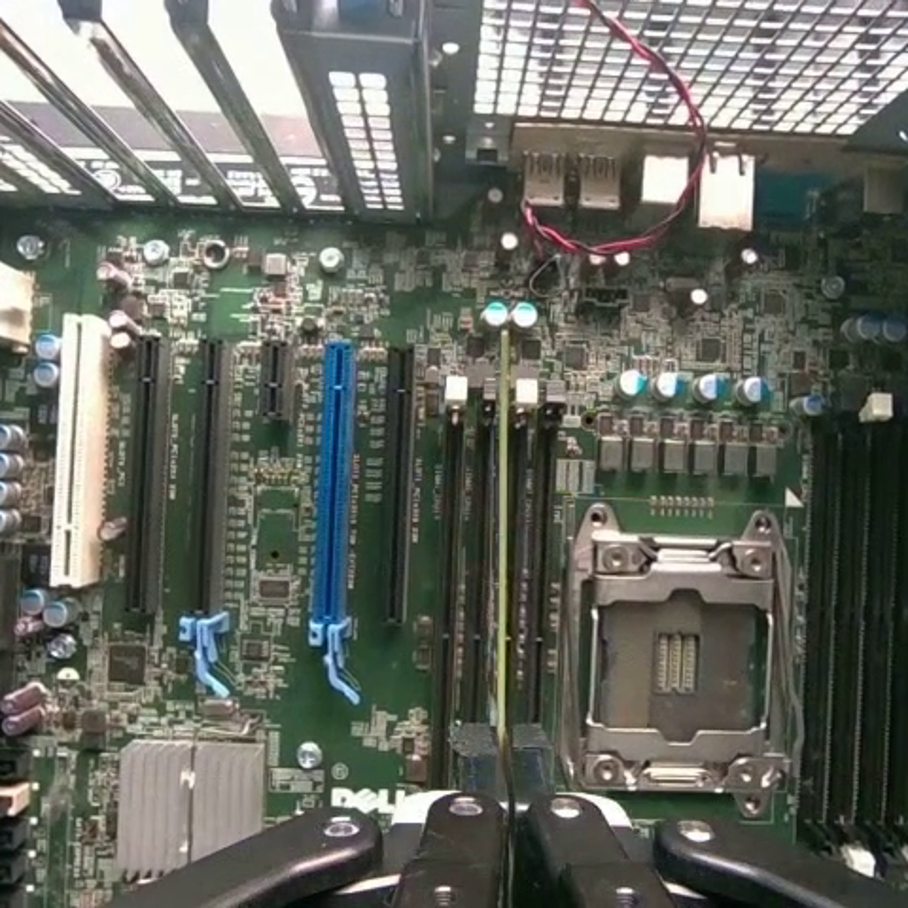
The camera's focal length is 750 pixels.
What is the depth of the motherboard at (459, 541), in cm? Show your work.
Real span ≈ 26.4 cm
Edge pixels: (21, 563), (810, 524)
Span in the image = sqrt((810 - 21)^2 + (563 - 524)^2) = 790 px
Depth = focal length * real span / span in the image = 750 * 26.4 / 790 = 25.1 cm
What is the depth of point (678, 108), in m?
0.207
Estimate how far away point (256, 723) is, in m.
0.246
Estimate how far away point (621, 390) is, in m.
0.248
